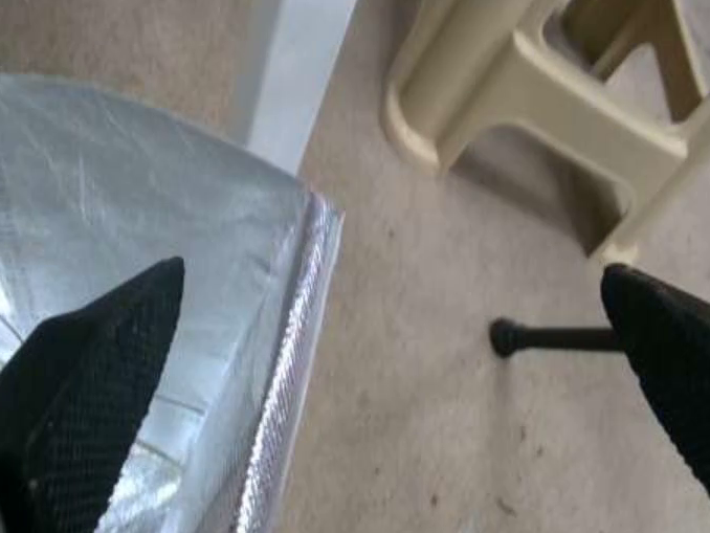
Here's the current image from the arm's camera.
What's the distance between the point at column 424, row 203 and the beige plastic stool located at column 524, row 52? 5.5 inches
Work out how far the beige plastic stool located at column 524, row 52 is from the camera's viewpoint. 17.6 inches
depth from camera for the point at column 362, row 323 17.1 inches
